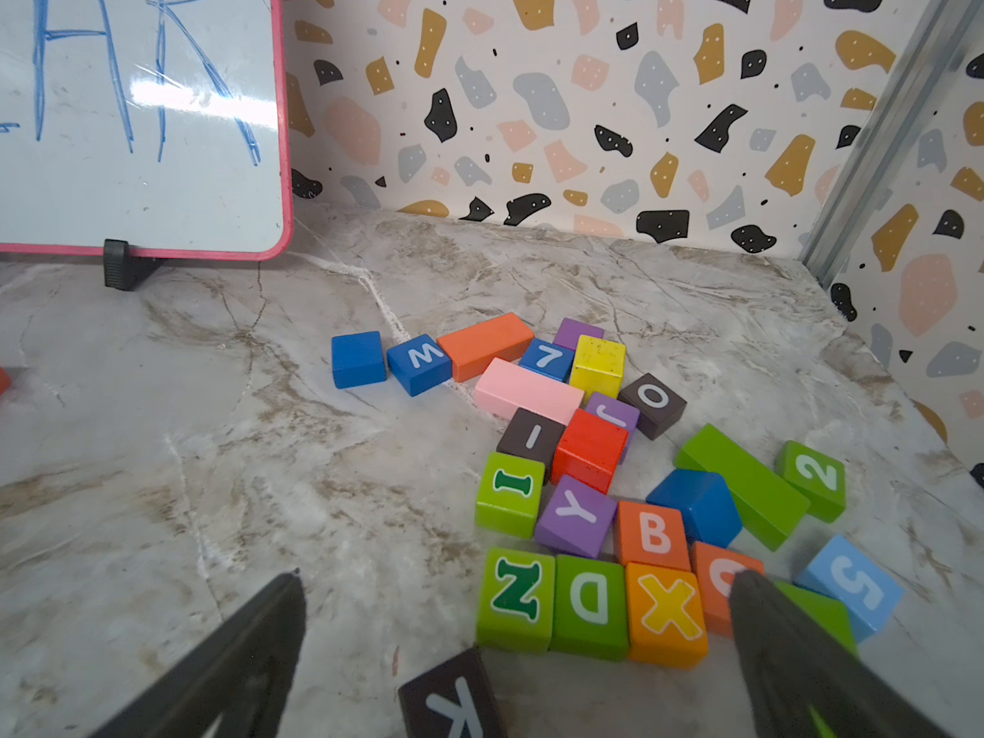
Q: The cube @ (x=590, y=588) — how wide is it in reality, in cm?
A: 2.9
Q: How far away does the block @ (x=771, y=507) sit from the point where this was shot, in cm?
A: 21.3
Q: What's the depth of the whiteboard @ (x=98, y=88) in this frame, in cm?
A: 29.2
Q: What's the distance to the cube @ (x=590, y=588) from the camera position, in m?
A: 0.177
